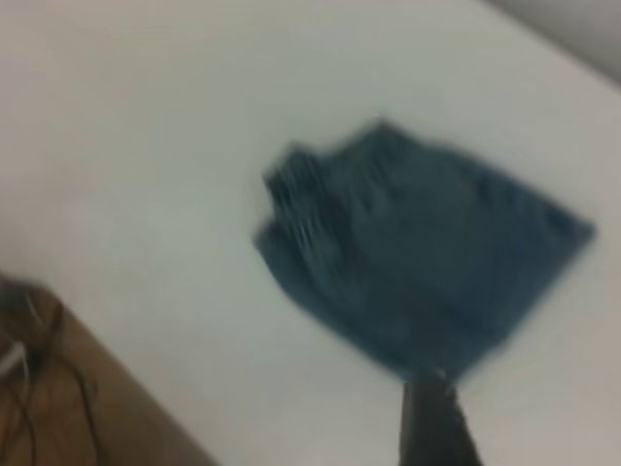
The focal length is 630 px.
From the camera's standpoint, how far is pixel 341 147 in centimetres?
66.8

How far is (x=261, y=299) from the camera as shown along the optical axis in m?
0.613

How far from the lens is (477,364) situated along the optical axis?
576 millimetres

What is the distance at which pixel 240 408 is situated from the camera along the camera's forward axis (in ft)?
1.892

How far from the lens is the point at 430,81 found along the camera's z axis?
689 millimetres

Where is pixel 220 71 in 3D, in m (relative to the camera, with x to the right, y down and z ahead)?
(-0.102, -0.182, 0.714)

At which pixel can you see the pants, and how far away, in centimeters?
(427, 265), 60.9 centimeters

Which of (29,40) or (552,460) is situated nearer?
(552,460)

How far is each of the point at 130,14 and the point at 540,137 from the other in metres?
0.484

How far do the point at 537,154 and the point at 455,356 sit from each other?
22.7cm

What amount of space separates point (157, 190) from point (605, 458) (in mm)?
489

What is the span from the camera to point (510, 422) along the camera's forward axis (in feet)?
1.827

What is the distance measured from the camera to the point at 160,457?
0.565 m

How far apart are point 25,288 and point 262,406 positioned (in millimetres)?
268

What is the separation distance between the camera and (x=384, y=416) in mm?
566

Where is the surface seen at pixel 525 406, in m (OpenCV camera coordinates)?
(0.189, 0.153, 0.561)
